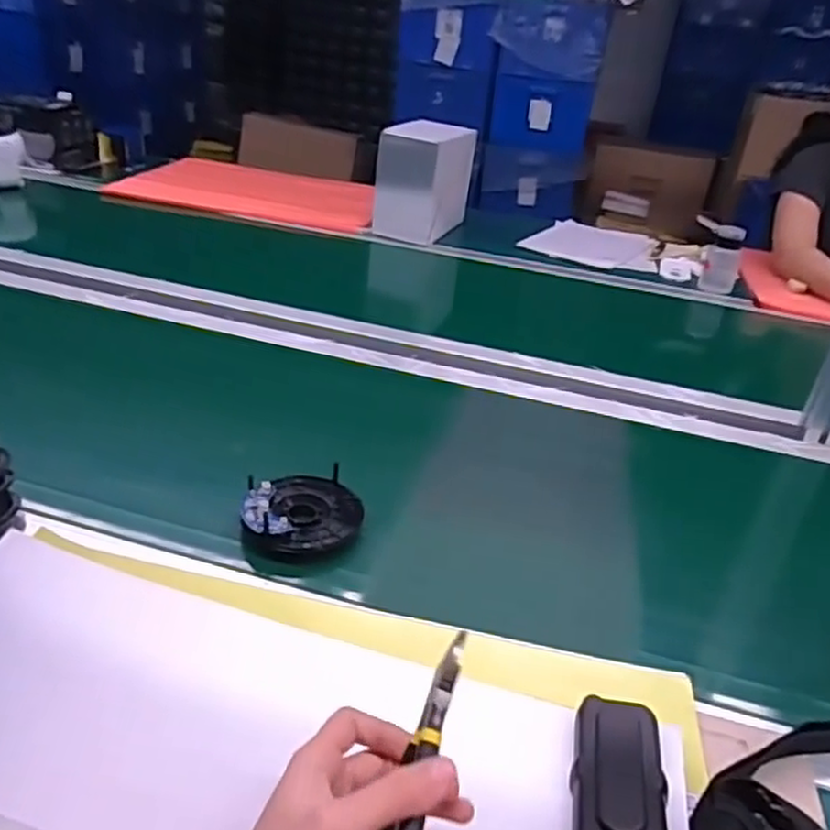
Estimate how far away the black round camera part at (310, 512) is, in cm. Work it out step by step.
Endpoints: (240, 514), (364, 514)
Physical size ≈ 10.8 cm
Size in pixels = 364 - 240 = 124 px
Focal length ≈ 700 px
Distance = focal length · physical size / size in pixels = 700 · 10.8 / 124 = 61.0 cm
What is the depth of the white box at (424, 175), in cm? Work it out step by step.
Endpoints: (431, 120), (411, 243)
Physical size ≈ 24.8 cm
Size in pixels = √((431 - 411)² + (243 - 120)²) = 125 px
Distance = focal length · physical size / size in pixels = 700 · 24.8 / 125 = 138.9 cm
